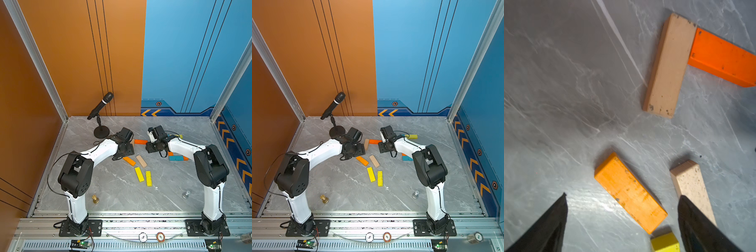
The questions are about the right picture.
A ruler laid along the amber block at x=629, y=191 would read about 89mm.
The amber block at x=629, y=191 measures 29mm across.
